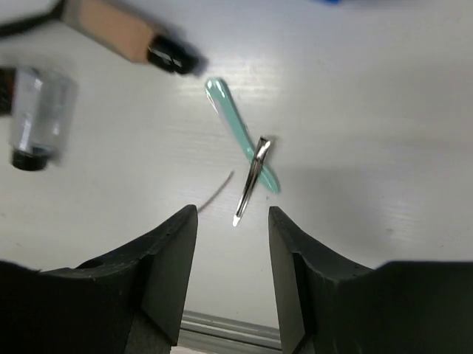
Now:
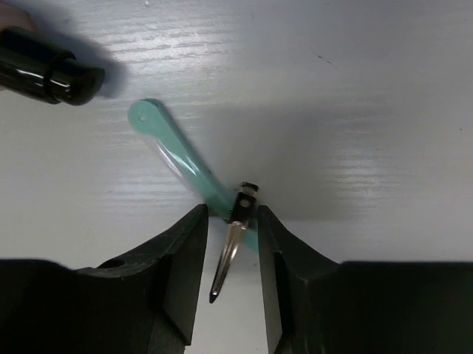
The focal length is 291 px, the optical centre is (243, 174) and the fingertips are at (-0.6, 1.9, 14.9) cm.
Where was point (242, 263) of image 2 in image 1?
[258, 196]
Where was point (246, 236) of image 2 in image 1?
[262, 176]
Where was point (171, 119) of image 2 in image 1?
[229, 92]
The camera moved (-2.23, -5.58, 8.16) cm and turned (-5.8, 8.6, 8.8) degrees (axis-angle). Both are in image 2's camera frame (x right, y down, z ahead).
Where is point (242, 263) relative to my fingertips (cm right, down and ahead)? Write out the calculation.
Match in image 1: (258, 196)
Lens distortion: small
Without the rotation = (258, 196) rotated by (5.8, -8.6, -8.8) degrees = (215, 167)
Shift in y = 167 - 263 = -96 px
Pixels from centre = 167 - 174 = -7 px
Depth = (focal length · move down - pixels from centre · move ahead) / shift = (291 · (-5.58) - (-7) · 8.16) / (-96) = (-1623.78 - (-57.12)) / (-96) = -1566.66 / (-96) = 16.3 cm
Right of the camera = (x - centre x) · depth / focal length = (242 - 243) · 16.3 / 291 = -0.1 cm
Down from the camera = (y - centre y) · depth / focal length = (263 - 174) · 16.3 / 291 = 5.0 cm
From the fingertips = (right, down, depth) - fingertips = (-0.1, 5.0, 16.3) - (-0.6, 1.9, 14.9) = (0.5, 3.1, 1.4) cm
Between the fingers? no
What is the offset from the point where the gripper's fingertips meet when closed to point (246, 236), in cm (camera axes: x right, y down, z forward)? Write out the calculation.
Match in image 1: (262, 176)
Lens distortion: small
Without the rotation = (262, 176) rotated by (5.8, -8.6, -8.8) degrees = (216, 147)
Shift in y = 147 - 236 = -89 px
Pixels from centre = 147 - 174 = -27 px
Depth = (focal length · move down - pixels from centre · move ahead) / shift = (291 · (-5.58) - (-27) · 8.16) / (-89) = (-1623.78 - (-220.32)) / (-89) = -1403.46 / (-89) = 15.8 cm
Right of the camera = (x - centre x) · depth / focal length = (246 - 243) · 15.8 / 291 = 0.2 cm
Down from the camera = (y - centre y) · depth / focal length = (236 - 174) · 15.8 / 291 = 3.4 cm
From the fingertips = (right, down, depth) - fingertips = (0.2, 3.4, 15.8) - (-0.6, 1.9, 14.9) = (0.8, 1.5, 0.9) cm
Between the fingers? maybe
